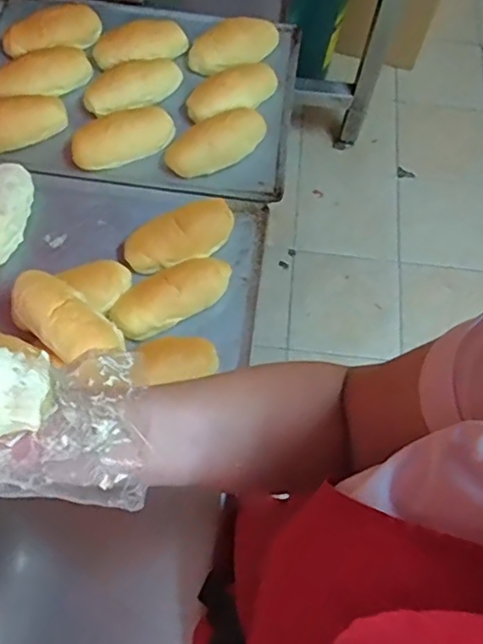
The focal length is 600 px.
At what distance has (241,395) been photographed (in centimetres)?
41.4

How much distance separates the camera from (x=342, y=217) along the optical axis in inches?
67.90

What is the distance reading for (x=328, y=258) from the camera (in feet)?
5.493

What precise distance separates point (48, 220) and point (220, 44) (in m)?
0.345

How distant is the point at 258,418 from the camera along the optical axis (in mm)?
403

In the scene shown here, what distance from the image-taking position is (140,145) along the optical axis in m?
0.790

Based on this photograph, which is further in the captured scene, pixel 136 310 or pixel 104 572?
pixel 136 310

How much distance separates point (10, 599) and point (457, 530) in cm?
49.2

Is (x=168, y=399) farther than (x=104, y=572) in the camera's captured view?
No

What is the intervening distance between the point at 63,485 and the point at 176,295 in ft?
1.103

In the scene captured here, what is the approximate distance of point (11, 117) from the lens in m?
0.764

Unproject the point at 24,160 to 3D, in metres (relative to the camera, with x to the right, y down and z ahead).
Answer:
(-0.286, -0.214, 0.789)

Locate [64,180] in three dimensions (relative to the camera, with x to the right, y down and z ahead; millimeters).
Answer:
(-226, -181, 765)

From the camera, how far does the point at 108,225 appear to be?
0.756 m

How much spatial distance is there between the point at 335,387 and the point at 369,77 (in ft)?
4.543

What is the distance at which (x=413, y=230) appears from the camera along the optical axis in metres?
1.719

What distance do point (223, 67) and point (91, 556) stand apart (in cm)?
65.1

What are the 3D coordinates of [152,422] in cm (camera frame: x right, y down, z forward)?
(-5.7, 6.5, 38.9)

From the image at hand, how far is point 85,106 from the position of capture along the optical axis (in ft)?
2.655

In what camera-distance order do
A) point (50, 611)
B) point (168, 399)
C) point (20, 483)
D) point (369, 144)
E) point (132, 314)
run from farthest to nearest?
point (369, 144) → point (132, 314) → point (50, 611) → point (168, 399) → point (20, 483)

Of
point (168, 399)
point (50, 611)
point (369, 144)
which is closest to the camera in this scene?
point (168, 399)

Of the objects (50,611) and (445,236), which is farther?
(445,236)

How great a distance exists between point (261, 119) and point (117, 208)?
228 millimetres
